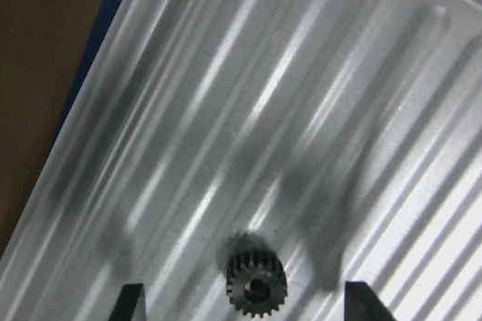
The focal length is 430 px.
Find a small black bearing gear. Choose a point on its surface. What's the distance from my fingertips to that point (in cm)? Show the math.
Where the fingertips would meet: pixel (243, 301), depth ≈ 16.0 cm
Small black bearing gear: pixel (256, 275), depth ≈ 15.0 cm
Ahead = object depth − fingertip depth = 15.0 − 16.0 = -1.0 cm
Right of the fingertips ≈ 0.4 cm
Down from the fingertips ≈ -1.3 cm
Distance = √(ahead² + right² + down²) = √((-1.0)² + 0.4² + (-1.3)²) = 1.7 cm
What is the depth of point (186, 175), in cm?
15.4
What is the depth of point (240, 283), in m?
0.151
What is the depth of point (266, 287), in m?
0.152
